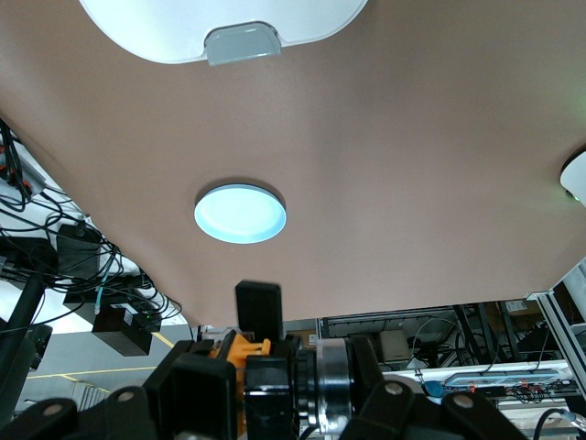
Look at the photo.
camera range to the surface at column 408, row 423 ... 10 centimetres.
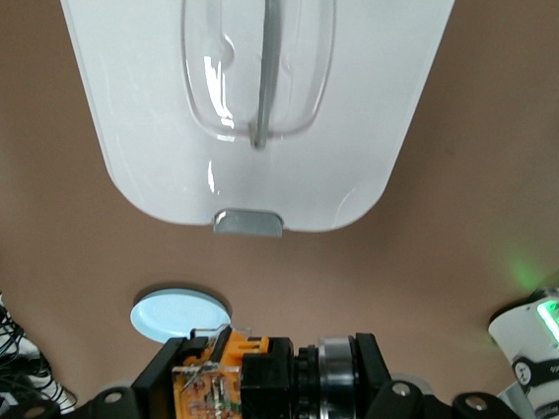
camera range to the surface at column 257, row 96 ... 28 centimetres.
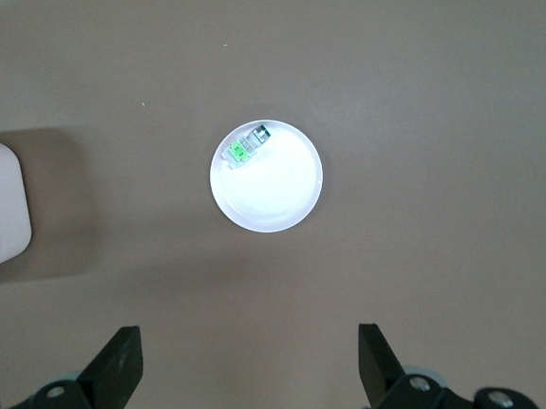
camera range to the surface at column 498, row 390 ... 10 centimetres.
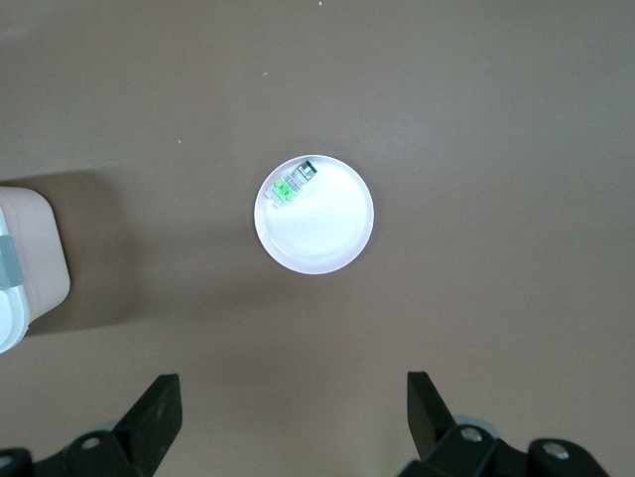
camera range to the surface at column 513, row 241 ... 61 centimetres.
